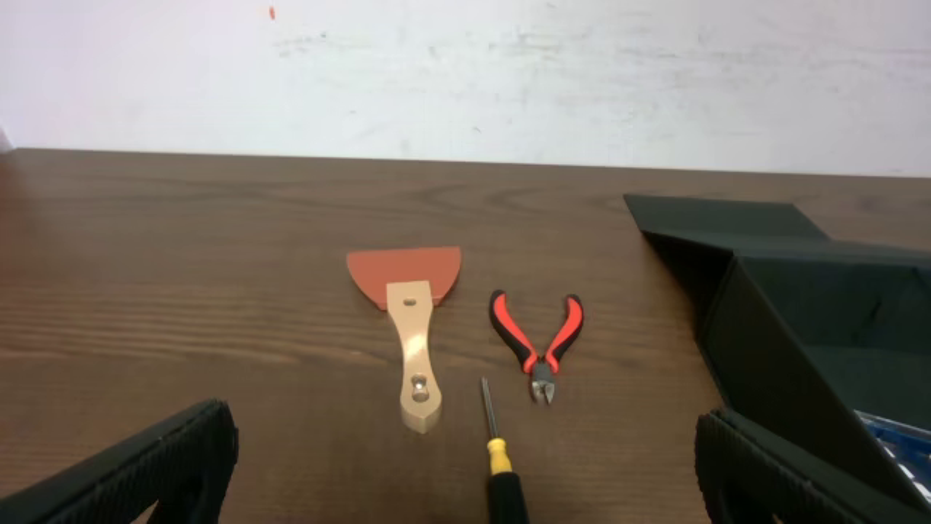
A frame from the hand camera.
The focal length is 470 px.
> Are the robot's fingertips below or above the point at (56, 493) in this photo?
above
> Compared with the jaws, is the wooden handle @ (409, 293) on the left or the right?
left
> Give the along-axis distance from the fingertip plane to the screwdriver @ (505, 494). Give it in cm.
9.3
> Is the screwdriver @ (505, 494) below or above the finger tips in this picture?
below
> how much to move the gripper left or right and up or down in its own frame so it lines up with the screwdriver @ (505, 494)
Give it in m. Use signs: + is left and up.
-0.019, -0.139
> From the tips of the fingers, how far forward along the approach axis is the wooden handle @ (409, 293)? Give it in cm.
24.7
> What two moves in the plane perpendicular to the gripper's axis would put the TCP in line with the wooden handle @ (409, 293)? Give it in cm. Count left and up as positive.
4.6, -11.0
